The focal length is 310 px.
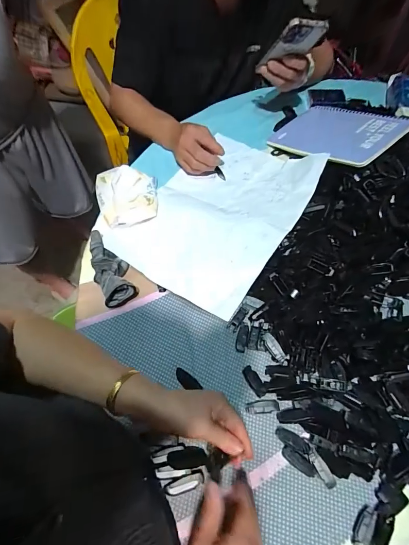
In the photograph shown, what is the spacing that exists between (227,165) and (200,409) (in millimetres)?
559

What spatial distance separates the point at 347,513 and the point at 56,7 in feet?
8.346

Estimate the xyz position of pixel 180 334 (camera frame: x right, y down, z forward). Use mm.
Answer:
(-43, 108, 542)

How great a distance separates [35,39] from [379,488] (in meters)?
2.853

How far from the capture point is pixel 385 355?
48.6 cm

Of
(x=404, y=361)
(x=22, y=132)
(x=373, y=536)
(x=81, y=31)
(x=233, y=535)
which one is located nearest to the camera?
(x=233, y=535)

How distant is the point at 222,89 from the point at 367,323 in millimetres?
951

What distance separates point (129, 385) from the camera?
349mm

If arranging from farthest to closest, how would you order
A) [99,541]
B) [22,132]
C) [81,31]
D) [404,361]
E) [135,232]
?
[81,31], [22,132], [135,232], [404,361], [99,541]

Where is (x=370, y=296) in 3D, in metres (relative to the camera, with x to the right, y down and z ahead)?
(0.282, 0.042, 0.530)

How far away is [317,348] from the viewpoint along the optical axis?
48.0 cm

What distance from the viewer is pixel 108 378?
1.172 ft

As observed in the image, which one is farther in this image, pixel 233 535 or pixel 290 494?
pixel 290 494

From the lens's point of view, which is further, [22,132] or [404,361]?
[22,132]

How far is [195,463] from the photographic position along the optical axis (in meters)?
0.423

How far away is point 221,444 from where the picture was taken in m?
0.349

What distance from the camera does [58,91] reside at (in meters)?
2.329

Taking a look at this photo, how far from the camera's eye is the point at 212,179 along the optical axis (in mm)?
706

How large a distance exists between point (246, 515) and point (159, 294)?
0.341 metres

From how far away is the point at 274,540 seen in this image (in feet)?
1.307

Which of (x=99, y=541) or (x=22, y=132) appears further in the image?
(x=22, y=132)

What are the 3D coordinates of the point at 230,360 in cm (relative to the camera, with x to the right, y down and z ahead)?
(4.2, 14.5, 51.0)

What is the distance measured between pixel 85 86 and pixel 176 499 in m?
1.482
